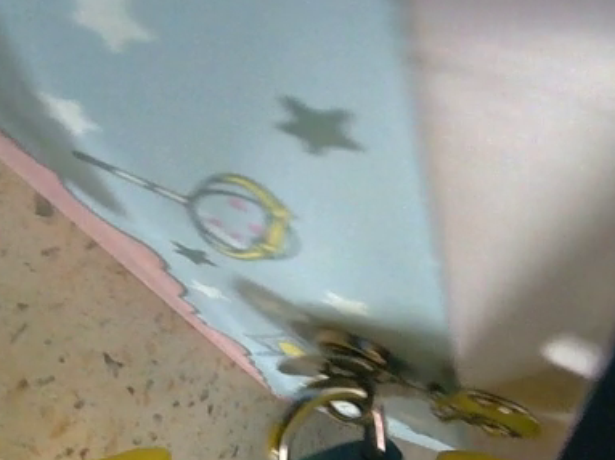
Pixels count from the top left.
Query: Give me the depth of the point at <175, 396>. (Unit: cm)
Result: 13.2 centimetres
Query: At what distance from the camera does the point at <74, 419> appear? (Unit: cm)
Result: 10.4 centimetres
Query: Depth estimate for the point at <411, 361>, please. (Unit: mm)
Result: 85 millimetres
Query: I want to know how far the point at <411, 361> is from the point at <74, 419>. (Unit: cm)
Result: 5.9 centimetres
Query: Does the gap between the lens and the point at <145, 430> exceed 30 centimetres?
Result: Nope
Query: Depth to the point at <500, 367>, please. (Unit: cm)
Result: 7.6 centimetres
